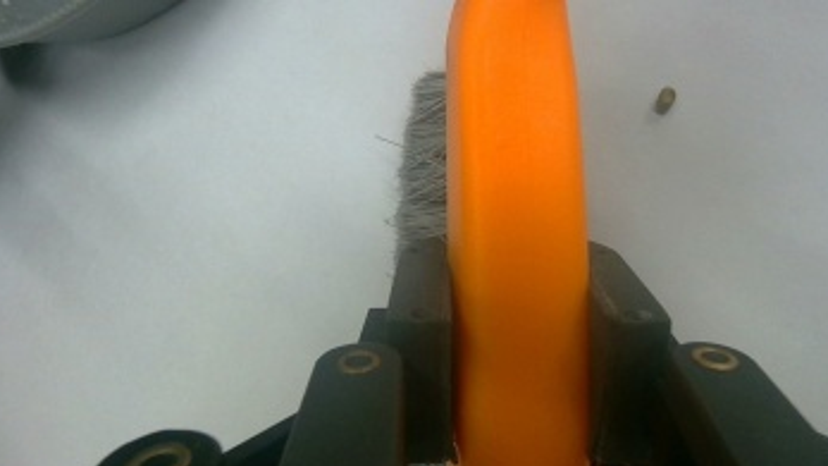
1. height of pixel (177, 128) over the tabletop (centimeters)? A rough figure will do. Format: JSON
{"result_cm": 0}
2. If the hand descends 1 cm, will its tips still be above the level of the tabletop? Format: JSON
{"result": true}
